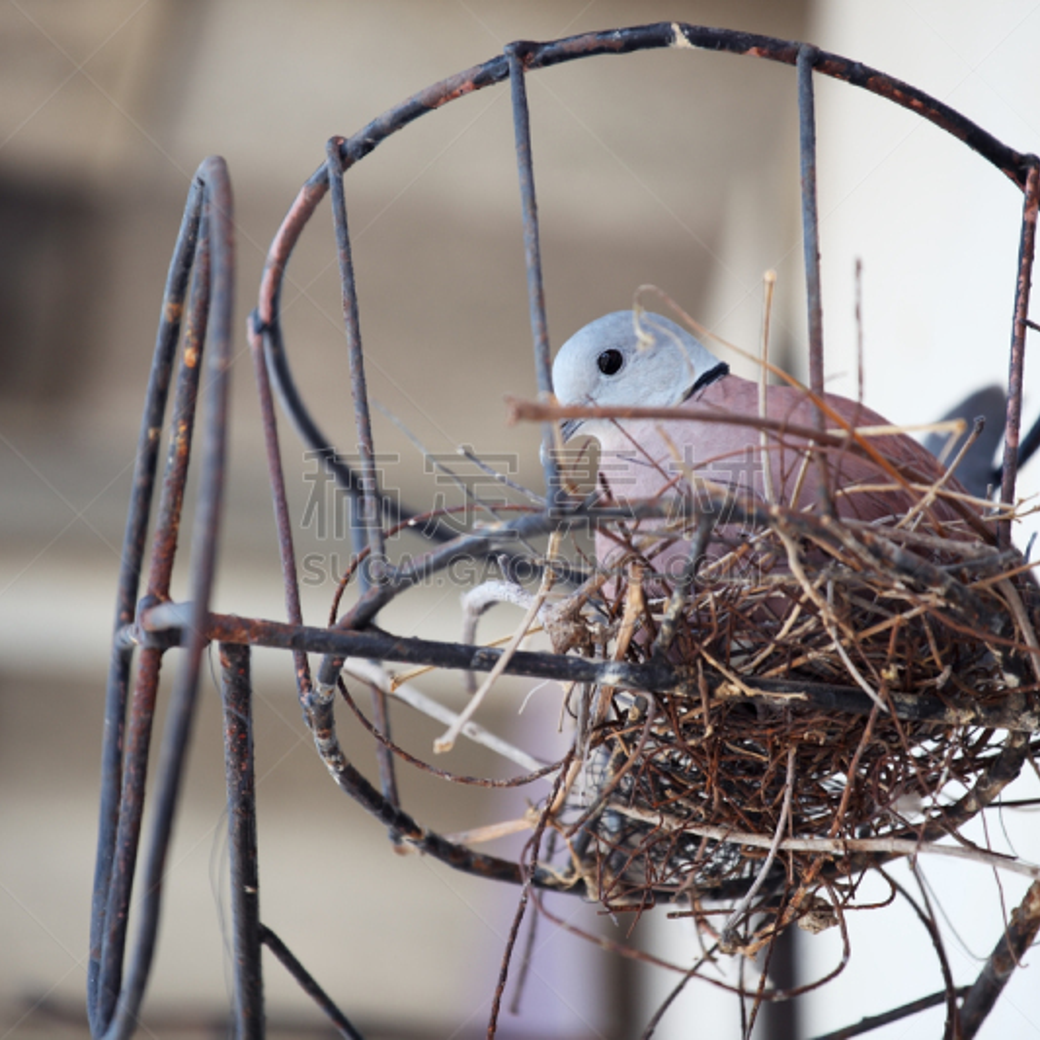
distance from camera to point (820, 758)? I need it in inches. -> It's roughly 17.4 inches from the lens.
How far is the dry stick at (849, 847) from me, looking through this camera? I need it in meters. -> I'd estimate 0.428 meters.
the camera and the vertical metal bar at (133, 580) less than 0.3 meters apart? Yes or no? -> no
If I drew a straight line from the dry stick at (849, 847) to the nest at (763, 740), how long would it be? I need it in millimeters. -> About 36 millimeters, straight-line.
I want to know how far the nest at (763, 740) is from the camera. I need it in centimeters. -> Around 43.2 centimeters.
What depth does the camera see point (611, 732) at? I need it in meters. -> Around 0.444 meters.
